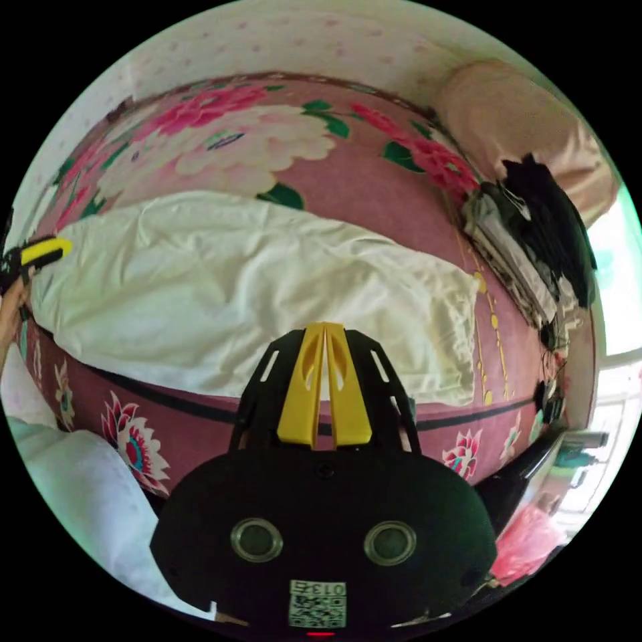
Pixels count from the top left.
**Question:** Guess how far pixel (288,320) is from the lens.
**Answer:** 24.8 cm

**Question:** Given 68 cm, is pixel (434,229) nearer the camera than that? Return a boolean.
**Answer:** true

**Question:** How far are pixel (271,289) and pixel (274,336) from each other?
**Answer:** 6.4 cm

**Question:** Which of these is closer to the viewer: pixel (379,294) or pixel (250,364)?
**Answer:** pixel (250,364)

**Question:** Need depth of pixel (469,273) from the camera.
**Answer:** 36.3 cm

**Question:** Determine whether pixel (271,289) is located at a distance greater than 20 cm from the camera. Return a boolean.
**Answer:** true

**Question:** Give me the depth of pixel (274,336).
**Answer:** 24.3 cm

